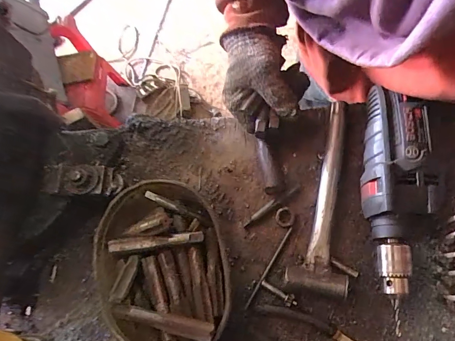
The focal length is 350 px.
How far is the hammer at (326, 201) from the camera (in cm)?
42.8
